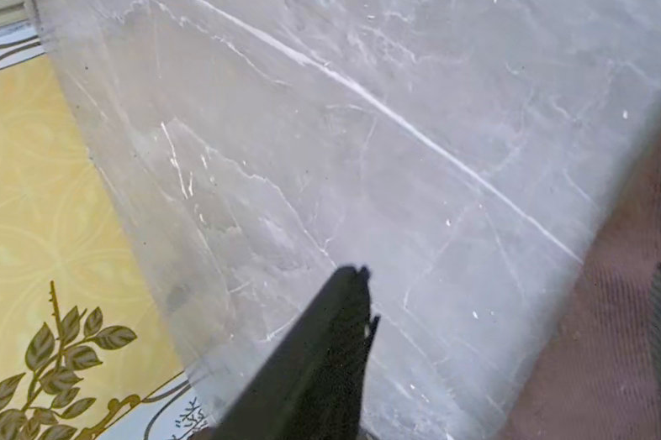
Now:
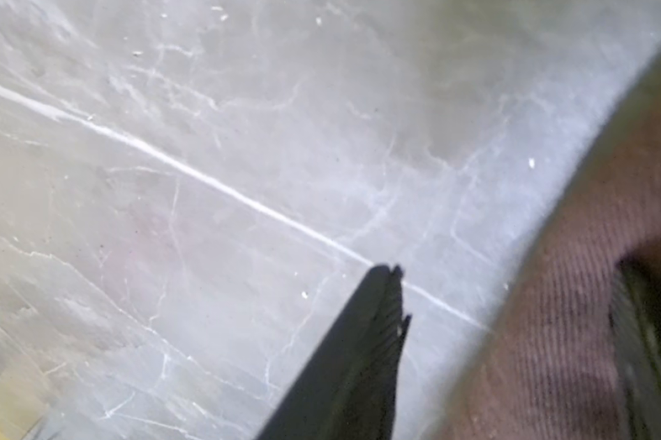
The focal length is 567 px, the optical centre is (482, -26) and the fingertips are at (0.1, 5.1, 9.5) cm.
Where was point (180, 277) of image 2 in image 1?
[358, 202]
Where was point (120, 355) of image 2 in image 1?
[294, 276]
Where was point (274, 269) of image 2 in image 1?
[429, 198]
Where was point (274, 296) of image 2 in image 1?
[425, 223]
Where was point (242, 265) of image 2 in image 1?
[406, 193]
